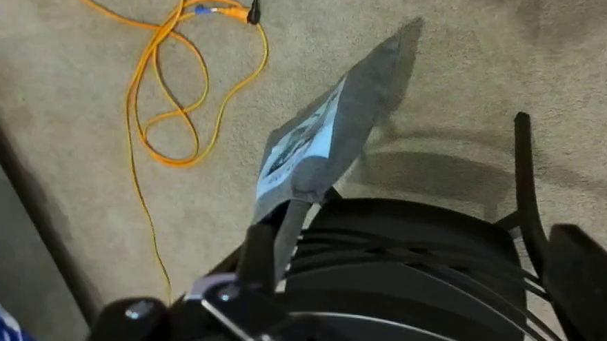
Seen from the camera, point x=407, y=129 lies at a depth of 126.7 centimetres.
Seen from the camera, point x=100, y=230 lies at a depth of 171.5 centimetres.
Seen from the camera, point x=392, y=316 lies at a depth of 43.3 centimetres.
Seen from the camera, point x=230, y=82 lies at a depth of 135.4 centimetres.
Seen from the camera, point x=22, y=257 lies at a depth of 155.1 centimetres.
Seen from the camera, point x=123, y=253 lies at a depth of 173.3 centimetres.
